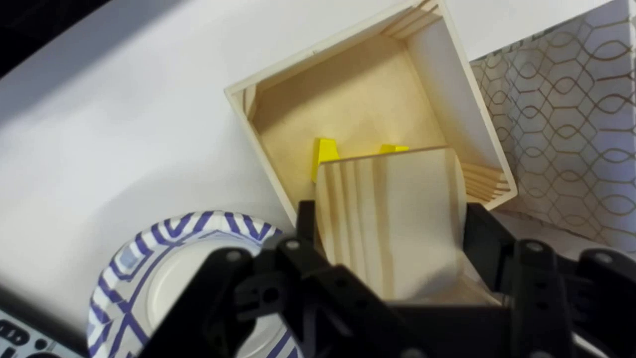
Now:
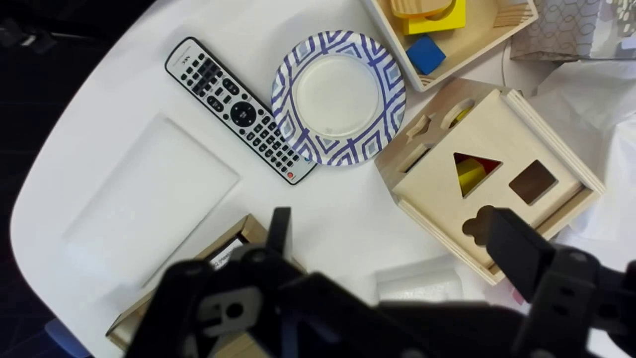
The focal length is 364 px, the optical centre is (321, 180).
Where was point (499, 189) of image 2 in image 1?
out of view
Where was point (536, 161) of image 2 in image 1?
out of view
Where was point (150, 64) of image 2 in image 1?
out of view
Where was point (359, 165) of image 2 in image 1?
out of view
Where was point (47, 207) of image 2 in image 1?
out of view
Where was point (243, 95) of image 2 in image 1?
[38, 343]
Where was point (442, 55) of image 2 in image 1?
hidden
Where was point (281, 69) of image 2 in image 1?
[95, 298]
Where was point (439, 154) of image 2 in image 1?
out of view
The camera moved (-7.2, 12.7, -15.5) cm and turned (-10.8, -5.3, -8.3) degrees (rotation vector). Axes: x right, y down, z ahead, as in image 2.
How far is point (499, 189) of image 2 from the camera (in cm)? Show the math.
Match in image 1: out of view, so can't triangulate
Depth ~ 34.0 cm
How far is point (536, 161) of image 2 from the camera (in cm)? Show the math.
Match in image 1: out of view, so can't triangulate
Depth ~ 34.4 cm
